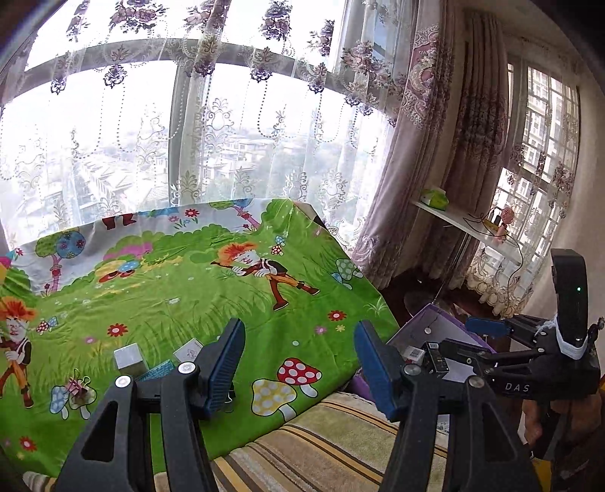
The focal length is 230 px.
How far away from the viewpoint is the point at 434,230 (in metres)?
1.572

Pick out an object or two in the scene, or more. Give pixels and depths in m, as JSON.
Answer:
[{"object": "silver box", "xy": [129, 358], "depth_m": 0.224}]

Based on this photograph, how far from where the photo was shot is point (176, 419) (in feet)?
0.166

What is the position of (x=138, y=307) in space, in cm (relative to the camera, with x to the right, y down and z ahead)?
(-29.4, 8.4, 35.2)

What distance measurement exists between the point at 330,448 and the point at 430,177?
1.430 m

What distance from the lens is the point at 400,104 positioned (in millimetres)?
954

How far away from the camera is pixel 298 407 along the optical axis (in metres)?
0.264

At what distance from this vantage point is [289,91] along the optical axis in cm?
63.8

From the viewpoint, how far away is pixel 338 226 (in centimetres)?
116.8

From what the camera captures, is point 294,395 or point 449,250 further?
point 449,250

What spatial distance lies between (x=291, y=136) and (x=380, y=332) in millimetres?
702

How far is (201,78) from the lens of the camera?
46.3 cm

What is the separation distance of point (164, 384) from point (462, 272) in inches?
77.02

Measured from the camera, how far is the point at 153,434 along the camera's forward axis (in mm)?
183

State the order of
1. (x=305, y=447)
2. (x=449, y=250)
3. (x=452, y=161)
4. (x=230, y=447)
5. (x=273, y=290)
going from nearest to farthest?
(x=305, y=447) → (x=230, y=447) → (x=273, y=290) → (x=452, y=161) → (x=449, y=250)

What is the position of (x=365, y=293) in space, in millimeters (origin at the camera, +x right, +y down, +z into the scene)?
(146, 68, 485)

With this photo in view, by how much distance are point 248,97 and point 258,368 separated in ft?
2.481

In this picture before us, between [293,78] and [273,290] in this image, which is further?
[293,78]
